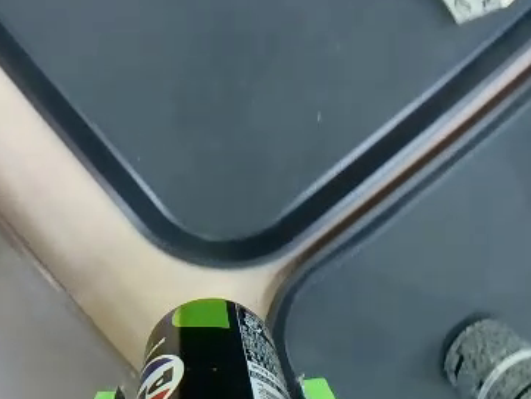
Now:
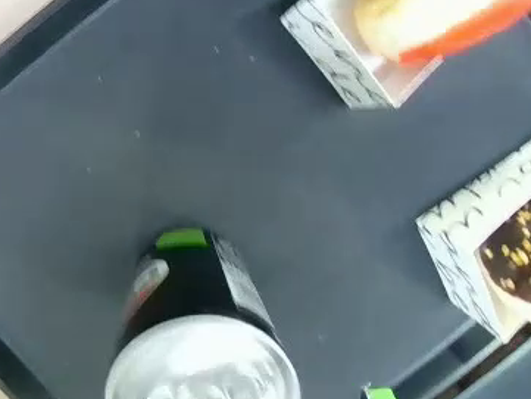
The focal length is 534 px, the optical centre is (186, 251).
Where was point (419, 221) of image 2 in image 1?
out of view
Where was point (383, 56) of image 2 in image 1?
out of view
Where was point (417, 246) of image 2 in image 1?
out of view
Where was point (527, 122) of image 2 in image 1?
out of view
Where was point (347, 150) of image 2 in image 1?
out of view
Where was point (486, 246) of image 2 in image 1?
out of view
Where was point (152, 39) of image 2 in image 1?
out of view
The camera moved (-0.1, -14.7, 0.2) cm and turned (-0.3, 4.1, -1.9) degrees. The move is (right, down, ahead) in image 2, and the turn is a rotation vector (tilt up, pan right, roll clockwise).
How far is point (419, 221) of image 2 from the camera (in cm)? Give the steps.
In image 1: out of view, so can't triangulate
Depth ≈ 24.0 cm
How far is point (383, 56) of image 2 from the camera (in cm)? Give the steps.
In image 1: out of view, so can't triangulate
Depth ≈ 16.7 cm
